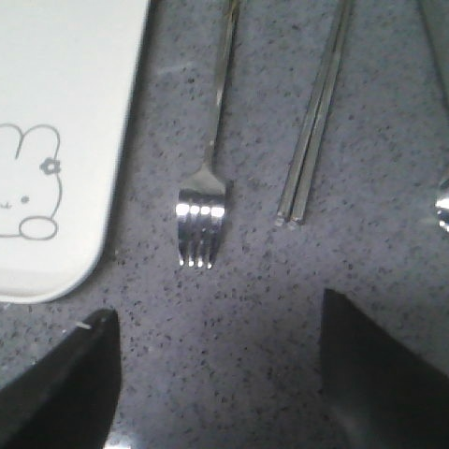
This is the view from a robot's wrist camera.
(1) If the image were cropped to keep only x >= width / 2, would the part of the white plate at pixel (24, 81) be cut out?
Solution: yes
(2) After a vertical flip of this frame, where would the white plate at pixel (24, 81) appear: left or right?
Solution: left
